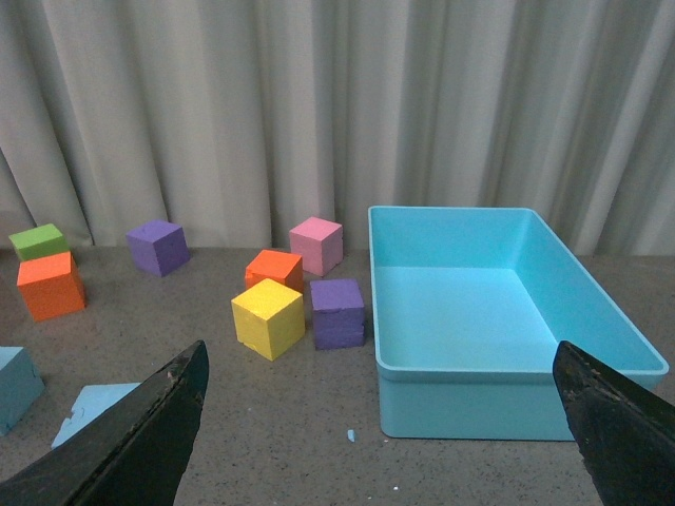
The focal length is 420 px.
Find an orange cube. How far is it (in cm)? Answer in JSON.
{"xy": [50, 285], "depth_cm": 53.8}
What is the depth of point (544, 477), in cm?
36.3
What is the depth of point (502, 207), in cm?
74.0
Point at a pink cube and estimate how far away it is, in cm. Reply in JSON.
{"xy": [314, 237], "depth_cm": 62.9}
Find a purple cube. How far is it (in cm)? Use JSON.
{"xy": [158, 247], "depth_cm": 62.8}
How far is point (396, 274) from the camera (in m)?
0.64
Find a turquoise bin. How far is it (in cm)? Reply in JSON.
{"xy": [479, 290], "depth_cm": 60.6}
